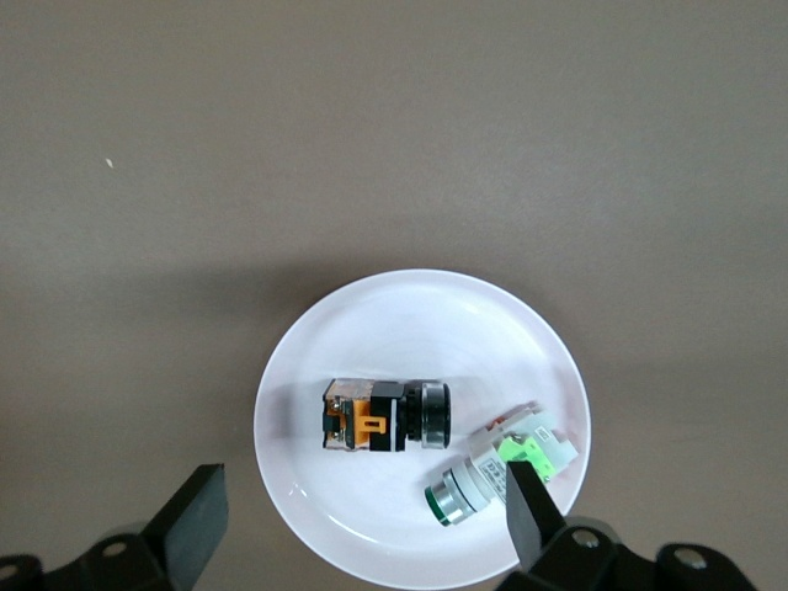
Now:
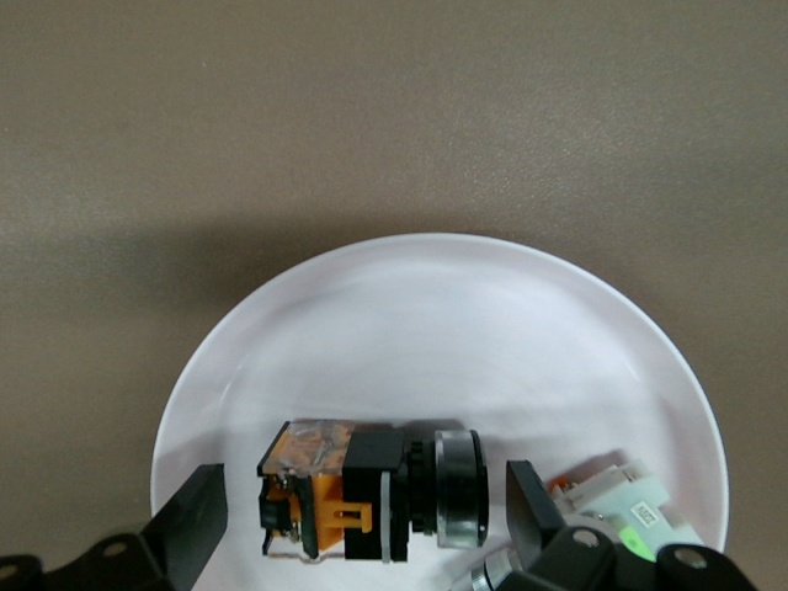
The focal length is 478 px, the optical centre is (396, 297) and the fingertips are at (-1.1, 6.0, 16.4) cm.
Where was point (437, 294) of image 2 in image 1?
[424, 305]
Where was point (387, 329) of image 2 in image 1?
[394, 324]
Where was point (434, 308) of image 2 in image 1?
[423, 312]
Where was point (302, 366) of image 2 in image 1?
[342, 346]
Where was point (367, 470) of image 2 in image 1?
[384, 398]
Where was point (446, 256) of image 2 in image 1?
[430, 282]
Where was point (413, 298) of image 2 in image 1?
[410, 307]
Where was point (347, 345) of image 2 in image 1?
[370, 333]
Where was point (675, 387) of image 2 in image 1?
[563, 362]
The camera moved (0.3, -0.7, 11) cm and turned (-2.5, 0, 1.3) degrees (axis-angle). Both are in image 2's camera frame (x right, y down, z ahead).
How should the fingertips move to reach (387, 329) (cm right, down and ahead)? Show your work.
In image 1: (394, 324)
Lens distortion: small
Without the rotation = (394, 324) rotated by (2.5, 0, -1.3) degrees = (394, 303)
Shift in y = 303 - 329 = -26 px
Pixels from centre = 303 - 297 = 6 px
Depth = (focal length * move down - pixels from centre * move ahead) / shift = (478 * (-0.7) - 6 * 11) / (-26) = (-334.6 - 66) / (-26) = -400.6 / (-26) = 15.4 cm
Right of the camera = (x - centre x) * depth / focal length = (387 - 396) * 15.4 / 478 = -0.3 cm
Down from the camera = (y - centre y) * depth / focal length = (329 - 297) * 15.4 / 478 = 1.0 cm
Offset = (right, down, depth) - fingertips = (-0.3, 1.0, 15.4) - (-1.1, 6.0, 16.4) = (0.8, -5.0, -1.0) cm
Between the fingers? no
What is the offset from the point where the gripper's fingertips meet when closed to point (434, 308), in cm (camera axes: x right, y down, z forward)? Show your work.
In image 1: (423, 312)
Lens distortion: small
Without the rotation = (423, 312) rotated by (2.5, 0, -1.3) degrees = (423, 291)
Shift in y = 291 - 308 = -17 px
Pixels from centre = 291 - 297 = -6 px
Depth = (focal length * move down - pixels from centre * move ahead) / shift = (478 * (-0.7) - (-6) * 11) / (-17) = (-334.6 - (-66)) / (-17) = -268.6 / (-17) = 15.8 cm
Right of the camera = (x - centre x) * depth / focal length = (434 - 396) * 15.8 / 478 = 1.3 cm
Down from the camera = (y - centre y) * depth / focal length = (308 - 297) * 15.8 / 478 = 0.4 cm
Offset = (right, down, depth) - fingertips = (1.3, 0.4, 15.8) - (-1.1, 6.0, 16.4) = (2.4, -5.6, -0.6) cm
Between the fingers? no
